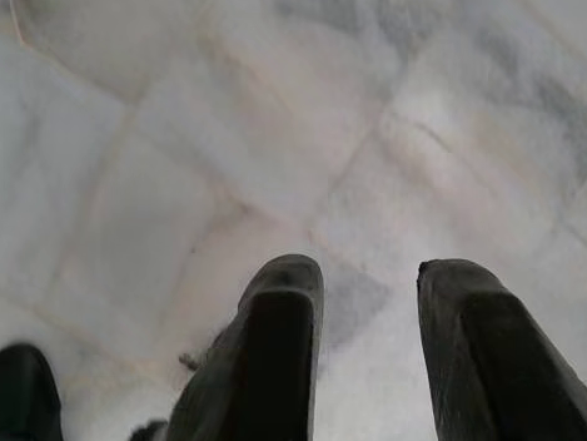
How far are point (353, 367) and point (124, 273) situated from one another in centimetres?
31.7

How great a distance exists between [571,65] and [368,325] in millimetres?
449

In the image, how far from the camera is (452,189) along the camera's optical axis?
0.664 meters

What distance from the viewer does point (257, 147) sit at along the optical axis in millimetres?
668

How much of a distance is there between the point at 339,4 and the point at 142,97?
0.939 ft

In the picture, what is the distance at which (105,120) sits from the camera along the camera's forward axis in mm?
672

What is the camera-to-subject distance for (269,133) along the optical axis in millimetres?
669

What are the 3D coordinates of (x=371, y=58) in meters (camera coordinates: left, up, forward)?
(-0.104, 0.215, 0.675)

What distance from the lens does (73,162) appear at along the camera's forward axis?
66.8 cm

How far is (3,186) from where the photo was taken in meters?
0.666

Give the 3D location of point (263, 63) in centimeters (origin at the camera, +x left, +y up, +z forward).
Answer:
(3.8, 20.5, 67.6)

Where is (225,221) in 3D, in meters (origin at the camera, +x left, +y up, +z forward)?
(0.086, -0.001, 0.661)

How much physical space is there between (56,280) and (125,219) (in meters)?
0.114

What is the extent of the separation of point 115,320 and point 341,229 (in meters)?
0.309

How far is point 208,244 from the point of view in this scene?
2.161 ft

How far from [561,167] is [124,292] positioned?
600 millimetres

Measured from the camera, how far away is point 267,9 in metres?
0.681

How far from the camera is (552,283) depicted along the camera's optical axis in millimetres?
660
